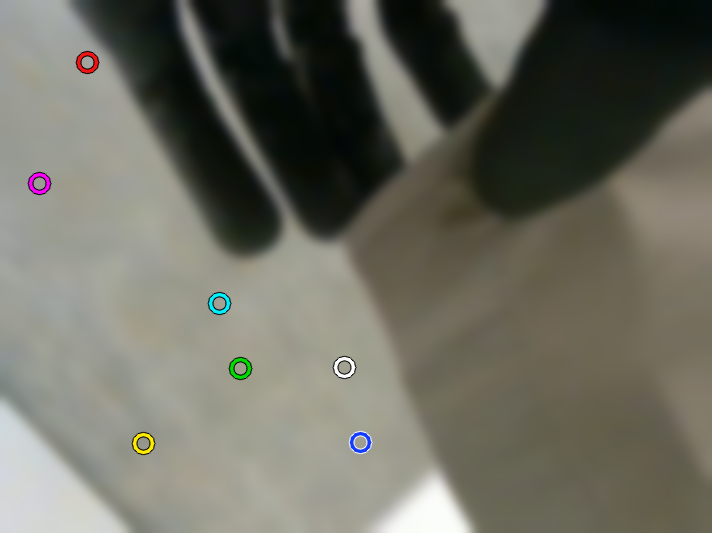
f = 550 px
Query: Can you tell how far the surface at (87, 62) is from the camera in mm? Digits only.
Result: 675
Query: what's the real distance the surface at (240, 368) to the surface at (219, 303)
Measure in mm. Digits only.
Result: 89
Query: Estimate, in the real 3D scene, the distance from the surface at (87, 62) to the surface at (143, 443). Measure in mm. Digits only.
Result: 479
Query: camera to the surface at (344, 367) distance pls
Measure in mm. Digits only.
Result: 737
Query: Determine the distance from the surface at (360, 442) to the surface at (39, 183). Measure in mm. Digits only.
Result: 522
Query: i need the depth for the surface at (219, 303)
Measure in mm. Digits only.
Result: 711
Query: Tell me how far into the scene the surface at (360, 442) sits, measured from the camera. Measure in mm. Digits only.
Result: 745
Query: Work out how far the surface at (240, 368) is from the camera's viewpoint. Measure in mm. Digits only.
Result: 719
